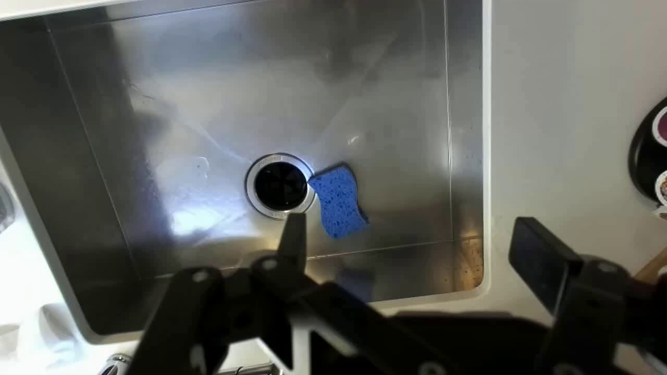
Need to know if the spot at pixel x=389, y=163 is further from the camera than the spot at pixel x=581, y=230. Yes or no?
yes

depth of the spot at pixel x=78, y=47 relative to the spot at pixel x=173, y=357, how much more
474 mm

Pick the farther one: the spot at pixel x=337, y=74 or the spot at pixel x=303, y=317.
the spot at pixel x=337, y=74

Does the spot at pixel x=343, y=16 sit beyond the 330 mm mark from the camera? Yes or no?
yes

what is distance between the spot at pixel x=337, y=74 and the spot at pixel x=303, y=317
530 mm

